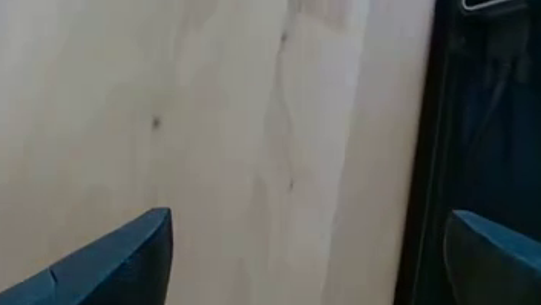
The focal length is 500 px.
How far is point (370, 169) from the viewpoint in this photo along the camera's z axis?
263 mm

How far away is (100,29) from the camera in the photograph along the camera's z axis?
194 mm

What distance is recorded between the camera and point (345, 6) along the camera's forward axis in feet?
0.84

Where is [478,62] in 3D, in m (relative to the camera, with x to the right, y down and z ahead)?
(0.124, -0.054, 0.301)

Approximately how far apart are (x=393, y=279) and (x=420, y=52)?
0.13 m

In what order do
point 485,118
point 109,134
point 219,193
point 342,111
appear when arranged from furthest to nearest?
point 485,118
point 342,111
point 219,193
point 109,134

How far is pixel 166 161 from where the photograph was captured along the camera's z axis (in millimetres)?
207

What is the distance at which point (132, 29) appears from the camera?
0.659 ft

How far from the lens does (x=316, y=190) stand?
0.803 ft

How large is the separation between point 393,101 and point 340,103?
0.118 feet

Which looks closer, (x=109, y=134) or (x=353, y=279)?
(x=109, y=134)

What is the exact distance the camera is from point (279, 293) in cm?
23.2

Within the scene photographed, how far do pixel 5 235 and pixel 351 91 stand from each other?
17.2cm

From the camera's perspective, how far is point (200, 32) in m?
0.22

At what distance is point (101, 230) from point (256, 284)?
0.245 ft

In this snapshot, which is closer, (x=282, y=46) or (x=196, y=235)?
(x=196, y=235)

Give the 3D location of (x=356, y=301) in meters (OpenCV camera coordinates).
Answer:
(0.043, 0.075, 0.255)

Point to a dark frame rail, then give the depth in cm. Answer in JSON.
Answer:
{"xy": [423, 172], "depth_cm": 28.1}
